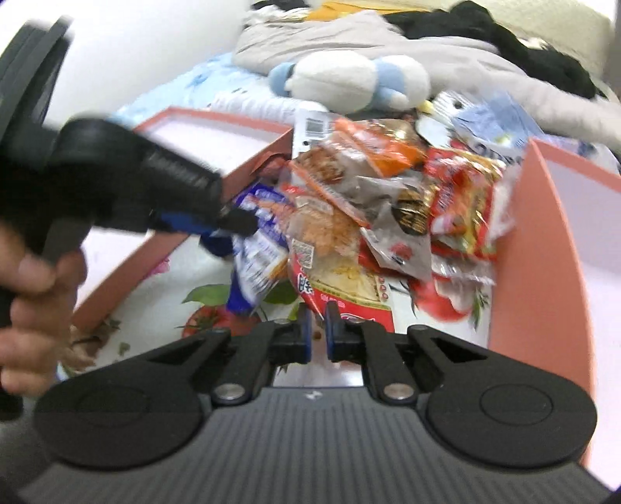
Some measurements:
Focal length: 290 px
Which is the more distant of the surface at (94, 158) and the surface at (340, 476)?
surface at (94, 158)
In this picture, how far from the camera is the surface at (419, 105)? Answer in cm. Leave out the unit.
42.1
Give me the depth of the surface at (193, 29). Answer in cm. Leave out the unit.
117.4
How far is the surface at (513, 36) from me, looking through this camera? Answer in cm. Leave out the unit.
48.5
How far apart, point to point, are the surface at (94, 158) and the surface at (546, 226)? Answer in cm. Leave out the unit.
23.6
